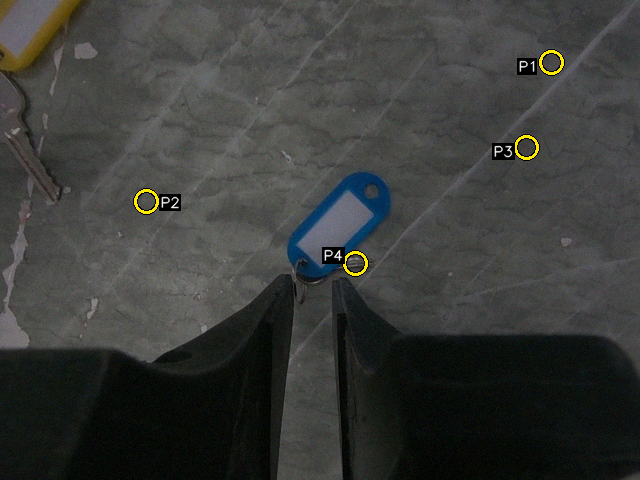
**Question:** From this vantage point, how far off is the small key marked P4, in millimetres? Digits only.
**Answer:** 160

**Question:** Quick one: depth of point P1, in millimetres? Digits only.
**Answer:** 145

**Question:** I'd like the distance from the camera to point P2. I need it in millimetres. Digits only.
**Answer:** 157

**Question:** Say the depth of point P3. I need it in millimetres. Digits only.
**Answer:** 151

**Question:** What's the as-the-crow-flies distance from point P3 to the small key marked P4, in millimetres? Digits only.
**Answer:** 80

